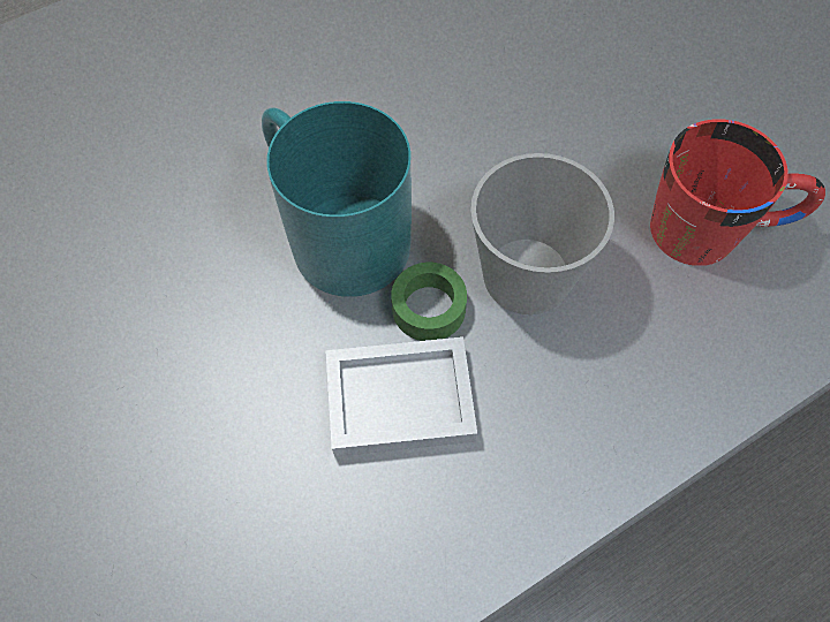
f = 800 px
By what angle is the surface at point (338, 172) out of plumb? 1 deg.
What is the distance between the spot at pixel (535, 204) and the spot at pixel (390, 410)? 16.3cm.
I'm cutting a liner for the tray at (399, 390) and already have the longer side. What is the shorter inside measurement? 4.8cm.
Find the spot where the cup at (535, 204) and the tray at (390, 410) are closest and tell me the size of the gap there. 3.7cm.
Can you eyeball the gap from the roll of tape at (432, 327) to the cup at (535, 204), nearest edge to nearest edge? 1.4cm.
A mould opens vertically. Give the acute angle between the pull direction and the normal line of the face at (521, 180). 80 deg.
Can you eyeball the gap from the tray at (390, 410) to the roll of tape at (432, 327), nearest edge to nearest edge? 0.6cm.
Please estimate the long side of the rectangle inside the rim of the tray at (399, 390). 7.0cm.
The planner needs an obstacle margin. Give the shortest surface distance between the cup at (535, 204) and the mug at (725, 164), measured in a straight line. 4.5cm.
